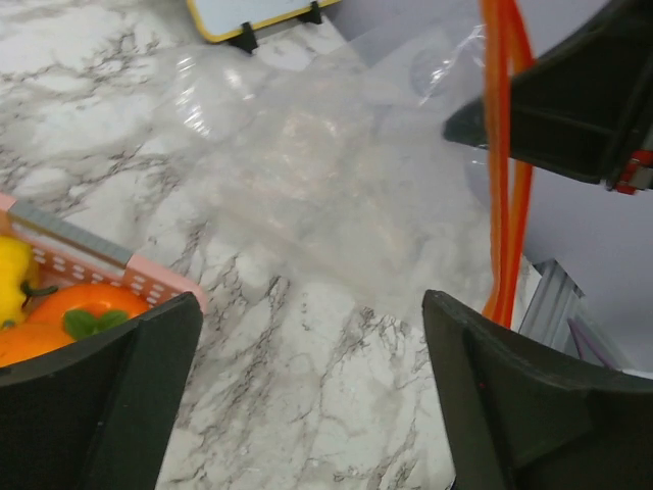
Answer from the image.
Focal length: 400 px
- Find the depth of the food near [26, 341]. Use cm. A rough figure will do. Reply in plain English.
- 22 cm from the camera.
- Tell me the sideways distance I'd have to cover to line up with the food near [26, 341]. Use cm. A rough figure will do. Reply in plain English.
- Probably 16 cm left.
